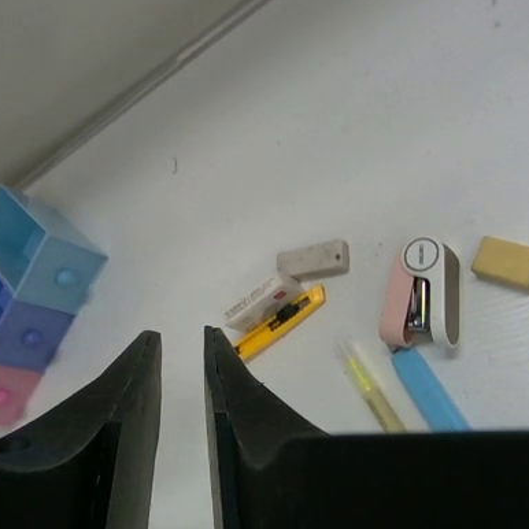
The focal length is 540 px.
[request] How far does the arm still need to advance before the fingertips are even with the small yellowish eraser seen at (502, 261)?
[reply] 11.6 cm
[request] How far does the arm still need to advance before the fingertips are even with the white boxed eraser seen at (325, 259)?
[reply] 16.9 cm
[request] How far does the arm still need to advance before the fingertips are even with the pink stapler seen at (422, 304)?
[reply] 10.7 cm
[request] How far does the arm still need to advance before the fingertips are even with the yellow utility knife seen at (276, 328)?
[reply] 14.3 cm
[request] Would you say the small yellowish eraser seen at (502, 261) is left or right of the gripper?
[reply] right
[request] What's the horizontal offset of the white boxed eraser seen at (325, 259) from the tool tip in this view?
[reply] right by 9.3 cm
